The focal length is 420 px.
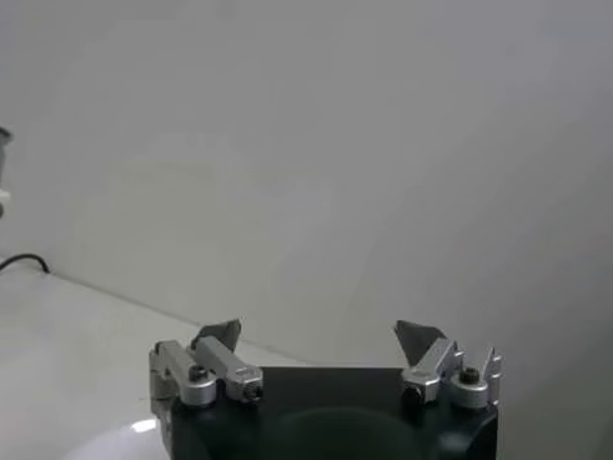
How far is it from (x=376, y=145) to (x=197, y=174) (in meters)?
0.25

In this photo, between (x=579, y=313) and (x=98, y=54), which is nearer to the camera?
(x=579, y=313)

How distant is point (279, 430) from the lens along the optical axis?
0.419ft

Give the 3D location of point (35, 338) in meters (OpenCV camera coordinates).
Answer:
(-0.305, 0.121, 0.456)

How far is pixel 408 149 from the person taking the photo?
532mm

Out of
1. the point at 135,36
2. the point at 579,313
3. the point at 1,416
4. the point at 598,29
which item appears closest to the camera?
the point at 1,416

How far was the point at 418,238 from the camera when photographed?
21.55 inches

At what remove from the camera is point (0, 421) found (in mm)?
330

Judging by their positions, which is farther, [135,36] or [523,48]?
[135,36]

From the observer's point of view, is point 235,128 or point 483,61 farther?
point 235,128

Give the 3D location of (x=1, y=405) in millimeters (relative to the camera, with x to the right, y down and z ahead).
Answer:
(-261, 150, 346)

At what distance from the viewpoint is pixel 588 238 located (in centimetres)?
51.7

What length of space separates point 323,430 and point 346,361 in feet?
1.58

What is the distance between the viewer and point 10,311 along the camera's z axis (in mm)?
494

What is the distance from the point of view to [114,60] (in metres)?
0.59

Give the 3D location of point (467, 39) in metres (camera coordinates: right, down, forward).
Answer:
(0.194, -0.230, 0.502)

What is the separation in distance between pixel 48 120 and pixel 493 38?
0.63 m

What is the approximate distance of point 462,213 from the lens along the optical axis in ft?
1.75

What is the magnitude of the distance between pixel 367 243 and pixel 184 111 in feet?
1.03

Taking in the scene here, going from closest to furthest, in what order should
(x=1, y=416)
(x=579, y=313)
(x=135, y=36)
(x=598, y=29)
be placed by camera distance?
(x=1, y=416), (x=598, y=29), (x=579, y=313), (x=135, y=36)

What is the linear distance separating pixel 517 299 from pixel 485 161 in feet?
0.60

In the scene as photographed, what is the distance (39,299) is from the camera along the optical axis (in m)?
0.55

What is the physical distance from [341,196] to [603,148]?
0.32 m
